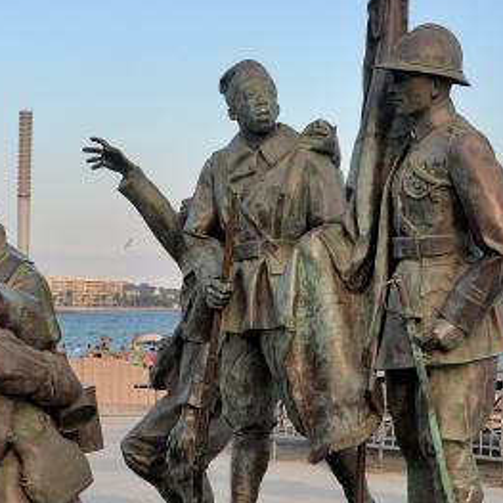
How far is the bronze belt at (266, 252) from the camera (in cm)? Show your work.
Edges: (231, 250), (292, 249)
Physical size: about 25.6 cm
Size in pixels = sqrt((292 - 231)^2 + (250 - 249)^2) = 61 px
Focal length: about 1330 px
Distance = focal length * physical size / size in pixels = 1330 * 25.6 / 61 = 558.2 cm
